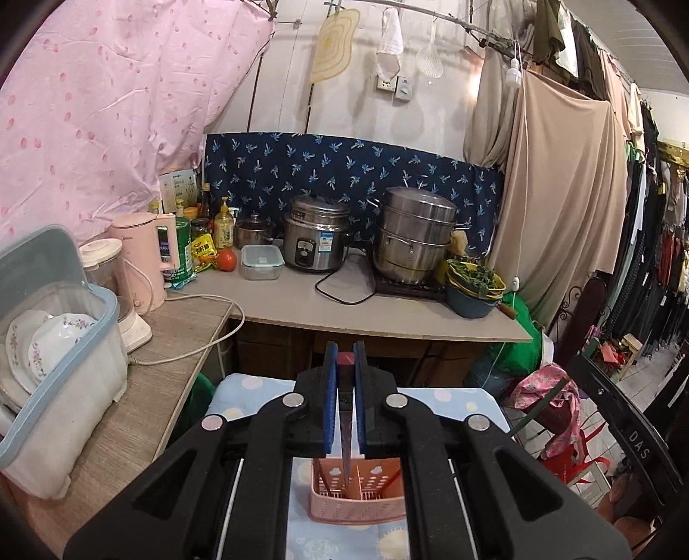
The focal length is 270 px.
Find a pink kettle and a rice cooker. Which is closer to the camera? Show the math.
Pink kettle: at (146, 253), depth ≈ 52.2 cm
Rice cooker: at (316, 237), depth ≈ 92.5 cm
Compare the depths: 52.2 < 92.5
Closer: pink kettle
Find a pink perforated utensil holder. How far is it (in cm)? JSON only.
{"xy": [358, 500], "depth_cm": 23.0}
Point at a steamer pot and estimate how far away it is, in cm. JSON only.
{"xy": [416, 234], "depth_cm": 86.0}
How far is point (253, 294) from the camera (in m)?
0.804
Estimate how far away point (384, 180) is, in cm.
111.8
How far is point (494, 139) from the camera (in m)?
1.014
